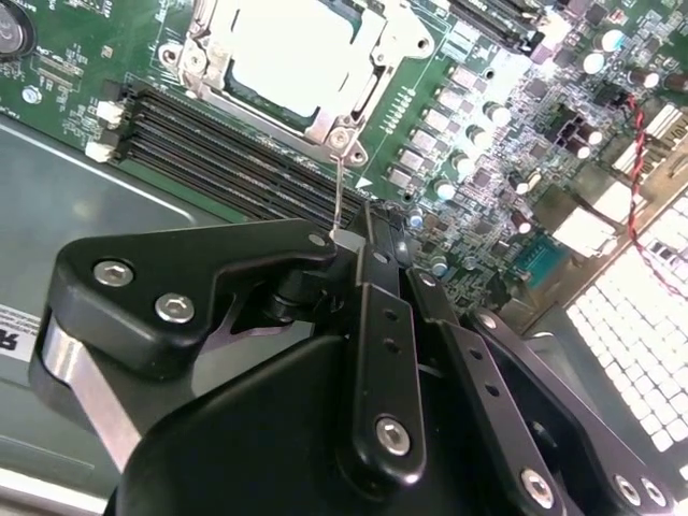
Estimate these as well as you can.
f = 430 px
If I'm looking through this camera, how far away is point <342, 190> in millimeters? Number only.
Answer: 209
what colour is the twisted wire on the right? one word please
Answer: red
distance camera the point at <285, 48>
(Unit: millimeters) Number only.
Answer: 174
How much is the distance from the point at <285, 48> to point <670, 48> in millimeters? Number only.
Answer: 161
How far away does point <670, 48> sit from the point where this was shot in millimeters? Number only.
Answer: 176
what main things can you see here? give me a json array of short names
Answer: ["robot hand", "circuit board", "memory slots", "cpu socket", "twisted wires", "keyboard"]
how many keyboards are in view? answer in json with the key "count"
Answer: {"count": 1}
